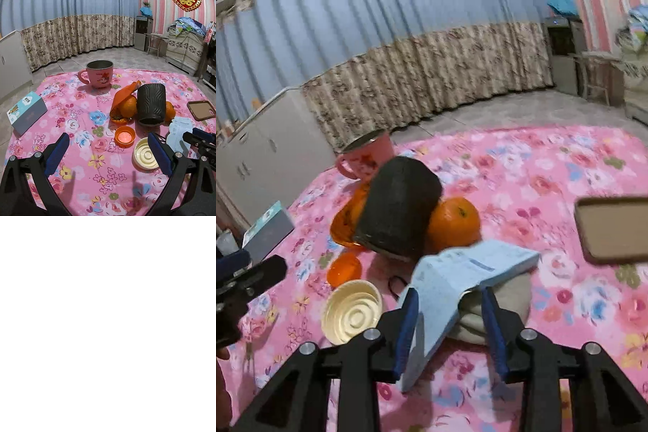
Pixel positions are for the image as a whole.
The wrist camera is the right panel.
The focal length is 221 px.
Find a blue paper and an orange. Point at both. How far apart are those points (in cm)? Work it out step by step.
Blue paper: pixel (465, 272), depth ≈ 13.8 cm
Orange: pixel (454, 222), depth ≈ 17.3 cm
Gap in the image plane ≈ 3.4 cm
Depth gap = 17.3 - 13.8 = 3.5 cm
Straight-line distance = sqrt(gap in the image plane^2 + depth gap^2) = sqrt(3.4^2 + 3.5^2) = 4.9 cm
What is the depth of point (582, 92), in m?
1.805
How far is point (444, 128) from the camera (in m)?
1.804
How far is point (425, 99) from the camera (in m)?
1.999
